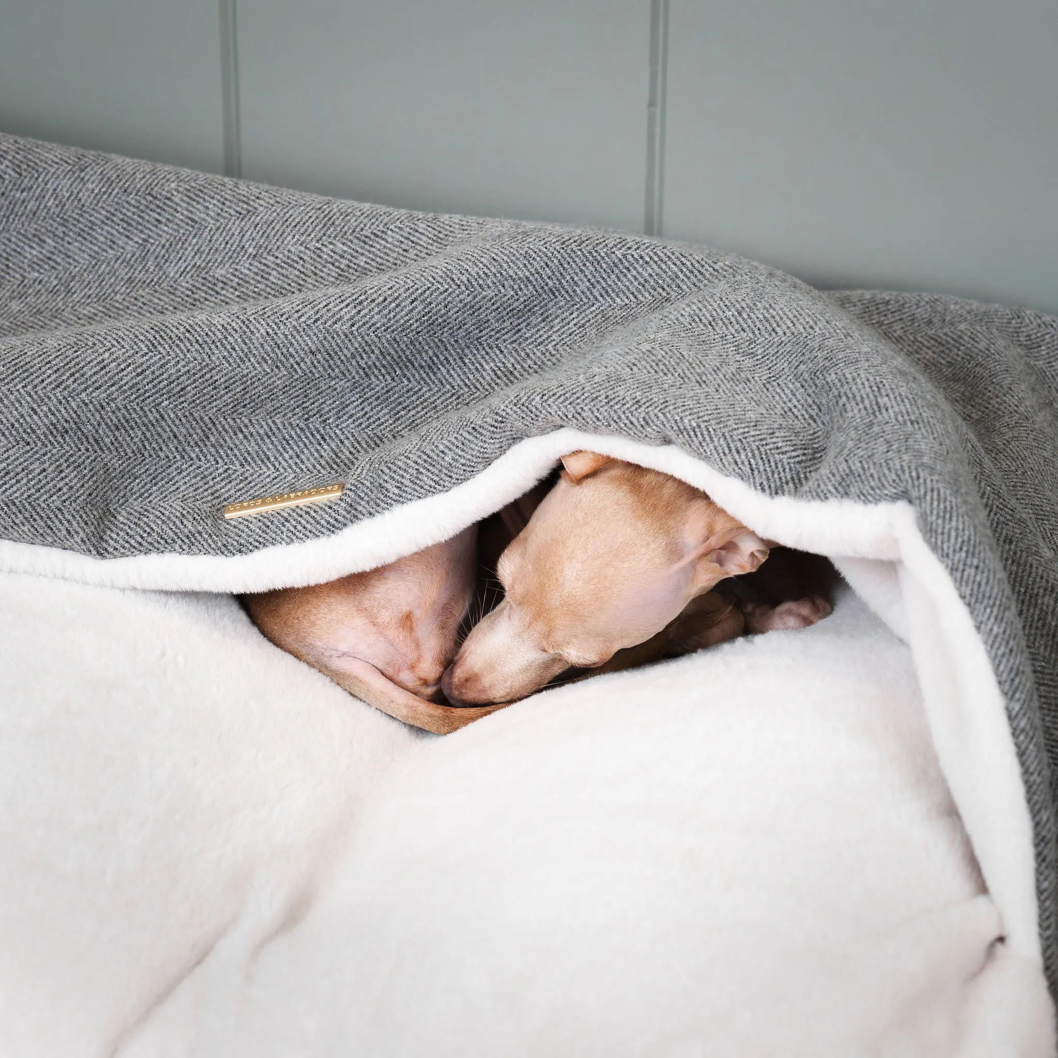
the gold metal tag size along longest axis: 63mm
